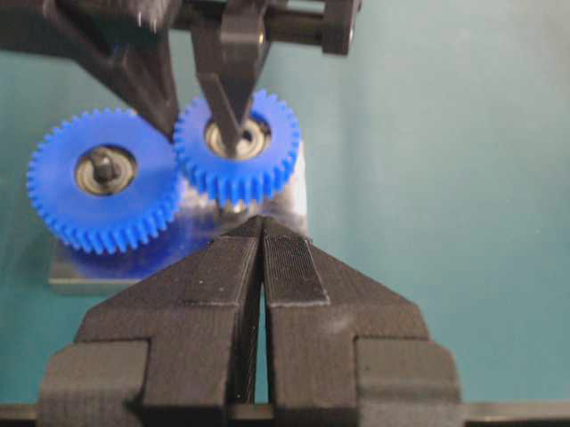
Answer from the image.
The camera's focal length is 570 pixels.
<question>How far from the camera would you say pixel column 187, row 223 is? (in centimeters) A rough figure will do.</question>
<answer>roughly 35 centimeters</answer>
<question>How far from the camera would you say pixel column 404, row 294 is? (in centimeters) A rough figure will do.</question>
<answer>roughly 36 centimeters</answer>
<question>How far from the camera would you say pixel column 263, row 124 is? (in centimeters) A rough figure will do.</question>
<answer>roughly 29 centimeters</answer>
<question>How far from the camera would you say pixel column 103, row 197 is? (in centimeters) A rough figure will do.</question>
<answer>roughly 30 centimeters</answer>
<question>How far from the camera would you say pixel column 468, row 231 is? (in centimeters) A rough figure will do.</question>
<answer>roughly 38 centimeters</answer>
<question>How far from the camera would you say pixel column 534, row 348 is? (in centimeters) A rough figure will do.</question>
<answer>roughly 34 centimeters</answer>
